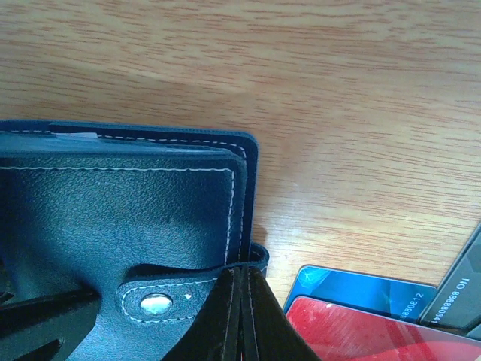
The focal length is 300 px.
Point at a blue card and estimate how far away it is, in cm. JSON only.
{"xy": [394, 298], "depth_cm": 11.4}
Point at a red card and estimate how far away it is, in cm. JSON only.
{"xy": [341, 334], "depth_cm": 12.5}
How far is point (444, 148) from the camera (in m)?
0.083
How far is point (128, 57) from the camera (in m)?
0.073
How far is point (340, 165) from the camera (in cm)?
8.6
